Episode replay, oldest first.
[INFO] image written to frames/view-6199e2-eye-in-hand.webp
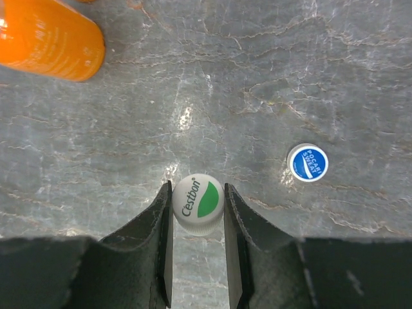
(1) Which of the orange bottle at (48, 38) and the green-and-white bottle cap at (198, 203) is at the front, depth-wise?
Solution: green-and-white bottle cap
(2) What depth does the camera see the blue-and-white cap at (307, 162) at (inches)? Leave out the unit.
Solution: 7.8
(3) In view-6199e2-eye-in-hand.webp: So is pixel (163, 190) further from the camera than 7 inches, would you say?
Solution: no
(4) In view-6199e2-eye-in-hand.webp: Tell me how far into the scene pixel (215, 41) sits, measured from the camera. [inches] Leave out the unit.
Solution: 8.6
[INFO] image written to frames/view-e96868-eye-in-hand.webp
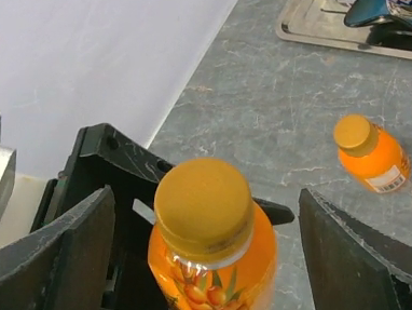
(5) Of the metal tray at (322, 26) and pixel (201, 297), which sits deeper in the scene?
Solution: metal tray at (322, 26)
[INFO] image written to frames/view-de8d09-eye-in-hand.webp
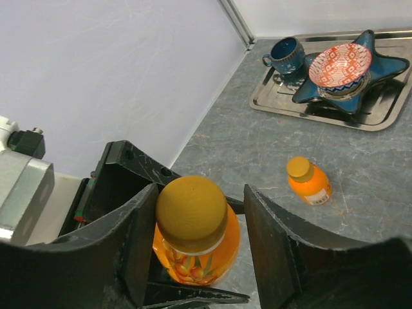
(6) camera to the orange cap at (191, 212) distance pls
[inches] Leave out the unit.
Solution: 5.3
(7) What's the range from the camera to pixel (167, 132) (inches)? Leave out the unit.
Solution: 32.3
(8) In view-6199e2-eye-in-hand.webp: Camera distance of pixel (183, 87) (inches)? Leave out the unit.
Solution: 9.0
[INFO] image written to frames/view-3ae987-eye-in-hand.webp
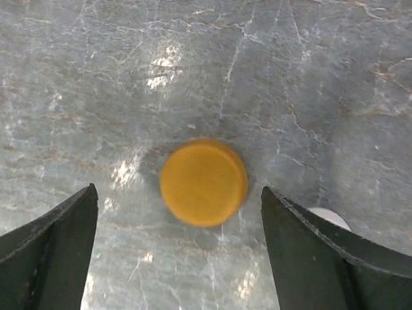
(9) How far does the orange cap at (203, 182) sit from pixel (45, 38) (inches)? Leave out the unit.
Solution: 4.2
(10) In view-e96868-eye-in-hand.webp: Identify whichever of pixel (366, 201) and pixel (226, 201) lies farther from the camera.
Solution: pixel (366, 201)
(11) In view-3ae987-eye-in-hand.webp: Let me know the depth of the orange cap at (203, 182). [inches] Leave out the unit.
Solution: 6.4
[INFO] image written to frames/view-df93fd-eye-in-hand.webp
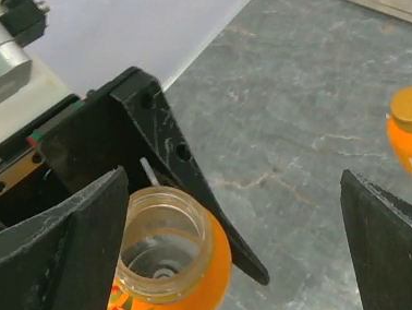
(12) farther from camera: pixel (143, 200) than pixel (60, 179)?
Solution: no
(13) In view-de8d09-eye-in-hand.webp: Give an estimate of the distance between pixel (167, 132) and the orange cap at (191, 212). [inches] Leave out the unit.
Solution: 27.7
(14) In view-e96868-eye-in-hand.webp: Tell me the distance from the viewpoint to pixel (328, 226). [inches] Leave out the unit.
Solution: 4.4
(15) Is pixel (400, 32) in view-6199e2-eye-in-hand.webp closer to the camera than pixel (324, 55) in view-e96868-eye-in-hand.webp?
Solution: yes
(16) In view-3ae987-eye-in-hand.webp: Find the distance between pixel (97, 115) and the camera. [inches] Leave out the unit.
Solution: 6.9
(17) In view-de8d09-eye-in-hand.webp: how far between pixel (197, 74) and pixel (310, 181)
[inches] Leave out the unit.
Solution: 21.4
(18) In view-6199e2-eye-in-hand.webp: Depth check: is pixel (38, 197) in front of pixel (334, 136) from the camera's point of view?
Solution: no
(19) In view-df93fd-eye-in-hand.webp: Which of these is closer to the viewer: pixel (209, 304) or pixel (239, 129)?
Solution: pixel (209, 304)
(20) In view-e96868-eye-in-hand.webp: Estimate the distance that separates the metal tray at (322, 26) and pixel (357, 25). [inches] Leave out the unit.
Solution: 3.3
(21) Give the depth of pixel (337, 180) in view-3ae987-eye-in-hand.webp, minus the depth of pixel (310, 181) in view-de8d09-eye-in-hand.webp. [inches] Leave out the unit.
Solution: -10.1
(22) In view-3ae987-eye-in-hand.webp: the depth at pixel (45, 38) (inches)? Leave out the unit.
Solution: 6.8
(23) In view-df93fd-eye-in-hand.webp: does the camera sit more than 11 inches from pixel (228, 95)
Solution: yes
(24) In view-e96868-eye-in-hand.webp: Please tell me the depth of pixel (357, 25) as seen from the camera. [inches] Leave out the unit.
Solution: 22.7
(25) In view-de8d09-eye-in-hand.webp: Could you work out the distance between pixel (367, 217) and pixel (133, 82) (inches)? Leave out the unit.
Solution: 24.9
